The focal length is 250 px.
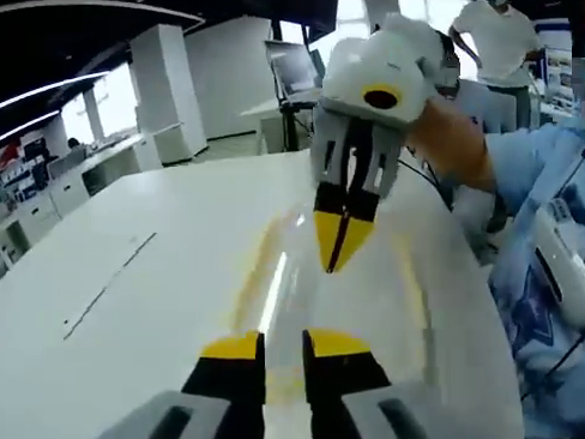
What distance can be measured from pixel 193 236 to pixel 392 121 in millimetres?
382

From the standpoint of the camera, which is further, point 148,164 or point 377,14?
point 377,14

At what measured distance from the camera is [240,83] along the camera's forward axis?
13.180 feet

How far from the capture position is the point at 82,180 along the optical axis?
1718 millimetres

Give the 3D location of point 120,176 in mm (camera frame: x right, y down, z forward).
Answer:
(-2155, -525, 2616)

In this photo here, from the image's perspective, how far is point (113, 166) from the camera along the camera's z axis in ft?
8.322

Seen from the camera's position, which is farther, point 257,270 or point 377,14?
point 377,14

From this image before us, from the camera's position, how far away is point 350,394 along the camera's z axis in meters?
0.055

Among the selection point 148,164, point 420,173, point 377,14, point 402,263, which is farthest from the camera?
point 377,14

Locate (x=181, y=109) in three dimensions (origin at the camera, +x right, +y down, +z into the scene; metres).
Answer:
(-1.788, -1.780, 3.552)

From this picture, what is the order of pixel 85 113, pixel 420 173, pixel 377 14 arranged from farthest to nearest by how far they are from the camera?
pixel 85 113 > pixel 377 14 > pixel 420 173

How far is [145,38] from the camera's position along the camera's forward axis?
2858 millimetres

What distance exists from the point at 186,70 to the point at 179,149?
1469 mm

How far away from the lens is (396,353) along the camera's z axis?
203 mm

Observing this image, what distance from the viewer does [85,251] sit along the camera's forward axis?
0.447 metres

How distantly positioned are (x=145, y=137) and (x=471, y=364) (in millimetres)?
3284

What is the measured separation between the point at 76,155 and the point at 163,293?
4118mm

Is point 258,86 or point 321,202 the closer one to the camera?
point 321,202

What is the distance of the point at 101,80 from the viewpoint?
3.865 metres

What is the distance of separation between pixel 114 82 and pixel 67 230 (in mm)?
5416

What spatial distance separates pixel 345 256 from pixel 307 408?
0.137 m

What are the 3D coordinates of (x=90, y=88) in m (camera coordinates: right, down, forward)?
(-4.803, -3.131, 3.975)

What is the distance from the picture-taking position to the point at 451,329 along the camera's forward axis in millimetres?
207
